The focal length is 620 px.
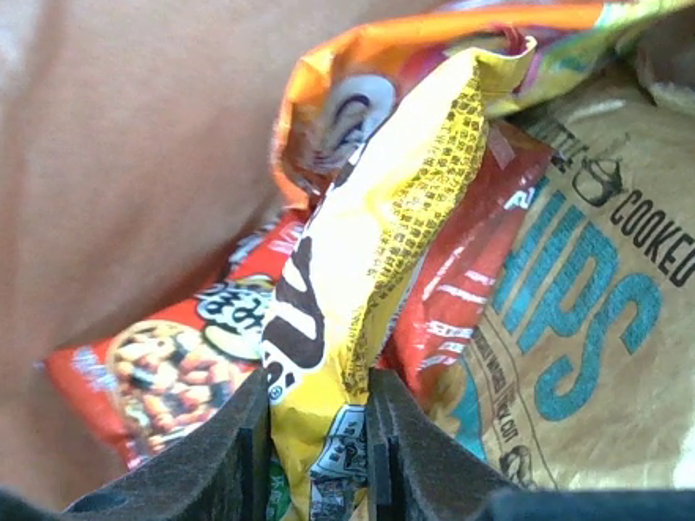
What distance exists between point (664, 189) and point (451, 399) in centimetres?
10.7

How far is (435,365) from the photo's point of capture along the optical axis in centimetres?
24.3

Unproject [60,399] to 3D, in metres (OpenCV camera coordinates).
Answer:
(-0.115, 0.056, 0.245)

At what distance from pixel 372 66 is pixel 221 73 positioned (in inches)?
3.21

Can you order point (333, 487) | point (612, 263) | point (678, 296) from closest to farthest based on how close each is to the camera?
point (333, 487) → point (678, 296) → point (612, 263)

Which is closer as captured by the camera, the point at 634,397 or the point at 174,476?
the point at 174,476

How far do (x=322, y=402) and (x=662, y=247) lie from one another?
108 mm

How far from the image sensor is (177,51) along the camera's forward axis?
0.214m

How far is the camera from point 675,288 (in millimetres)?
162

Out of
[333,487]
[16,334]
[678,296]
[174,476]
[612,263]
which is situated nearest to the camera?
[174,476]

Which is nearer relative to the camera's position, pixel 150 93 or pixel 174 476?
pixel 174 476

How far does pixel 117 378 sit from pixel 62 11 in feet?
0.404

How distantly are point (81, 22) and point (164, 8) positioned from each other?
26 mm

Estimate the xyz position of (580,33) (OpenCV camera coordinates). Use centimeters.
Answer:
(6.2, -6.0, 16.7)

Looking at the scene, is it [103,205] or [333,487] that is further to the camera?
[103,205]

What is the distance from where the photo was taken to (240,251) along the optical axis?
0.301 meters

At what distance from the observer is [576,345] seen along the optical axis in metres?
0.192

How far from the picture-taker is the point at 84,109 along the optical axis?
20.5 centimetres

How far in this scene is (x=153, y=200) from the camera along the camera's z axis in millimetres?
250

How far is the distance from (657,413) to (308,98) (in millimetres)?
121

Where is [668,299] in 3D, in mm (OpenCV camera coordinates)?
(85, 10, 163)

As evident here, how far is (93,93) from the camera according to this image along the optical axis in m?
0.204

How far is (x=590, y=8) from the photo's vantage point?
16.2 centimetres
